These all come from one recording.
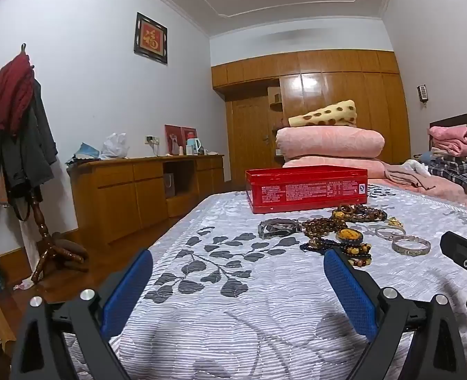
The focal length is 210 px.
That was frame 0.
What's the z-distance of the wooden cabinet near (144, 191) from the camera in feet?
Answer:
The wooden cabinet near (144, 191) sits about 5.7 feet away.
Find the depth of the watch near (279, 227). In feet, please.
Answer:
That's 0.9 feet.
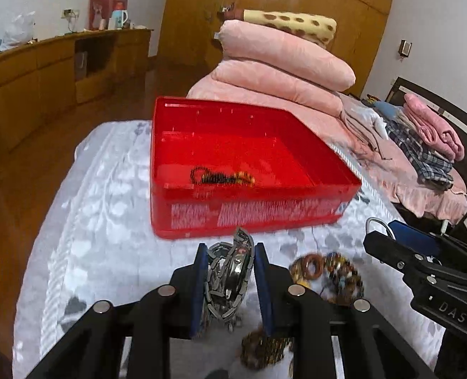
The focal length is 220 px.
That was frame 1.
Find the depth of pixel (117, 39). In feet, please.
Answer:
That's 4.9 feet.
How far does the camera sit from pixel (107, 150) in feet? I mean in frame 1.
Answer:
Close to 0.9 feet.
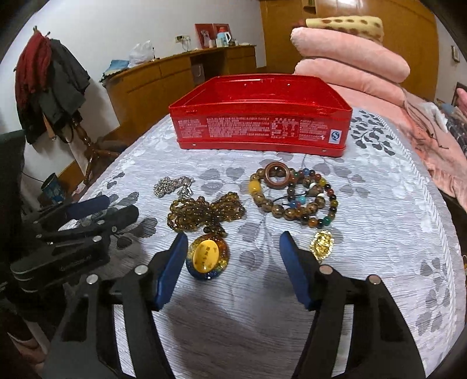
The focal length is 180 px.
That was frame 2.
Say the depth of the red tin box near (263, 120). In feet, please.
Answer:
I'd say 0.7 feet.
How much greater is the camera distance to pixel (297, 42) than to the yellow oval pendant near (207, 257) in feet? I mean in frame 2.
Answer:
Around 1.7 feet deeper.
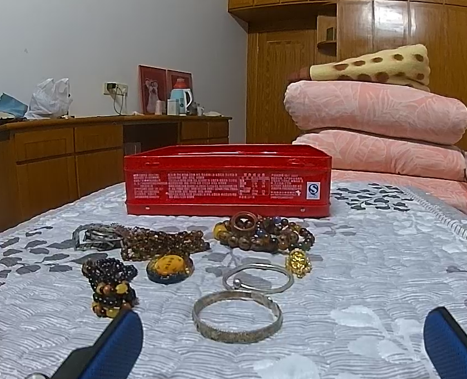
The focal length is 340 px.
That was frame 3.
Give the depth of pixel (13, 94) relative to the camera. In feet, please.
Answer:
Roughly 5.6 feet from the viewpoint.
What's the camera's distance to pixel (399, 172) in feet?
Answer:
3.4 feet or so.
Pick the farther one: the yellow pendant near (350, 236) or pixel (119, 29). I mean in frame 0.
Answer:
Pixel (119, 29) is farther.
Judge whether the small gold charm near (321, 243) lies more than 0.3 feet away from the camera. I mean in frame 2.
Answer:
Yep.
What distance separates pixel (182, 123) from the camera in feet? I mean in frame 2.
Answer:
Estimated at 0.7 feet.
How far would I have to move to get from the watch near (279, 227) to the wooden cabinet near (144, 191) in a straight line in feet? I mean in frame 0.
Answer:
Roughly 5.5 feet.
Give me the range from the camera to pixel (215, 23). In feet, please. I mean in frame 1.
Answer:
Depth: 9.1 feet.
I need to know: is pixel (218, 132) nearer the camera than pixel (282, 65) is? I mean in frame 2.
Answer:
Yep.
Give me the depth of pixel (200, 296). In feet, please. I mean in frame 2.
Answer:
About 0.4 feet from the camera.
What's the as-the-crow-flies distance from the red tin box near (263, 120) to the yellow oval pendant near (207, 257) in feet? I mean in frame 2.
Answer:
My estimate is 0.5 feet.
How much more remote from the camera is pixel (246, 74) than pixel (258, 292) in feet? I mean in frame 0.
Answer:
11.1 feet behind.
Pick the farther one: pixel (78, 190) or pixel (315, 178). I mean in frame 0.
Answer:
Pixel (78, 190).
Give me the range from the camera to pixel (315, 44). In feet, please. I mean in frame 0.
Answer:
Estimated at 9.7 feet.
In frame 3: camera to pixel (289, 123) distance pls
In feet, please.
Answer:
I'd estimate 13.4 feet.
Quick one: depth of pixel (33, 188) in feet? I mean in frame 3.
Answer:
4.9 feet, roughly.
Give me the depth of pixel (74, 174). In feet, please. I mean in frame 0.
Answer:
I'd estimate 4.6 feet.
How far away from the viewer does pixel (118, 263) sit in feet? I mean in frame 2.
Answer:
Maybe 0.4 feet.
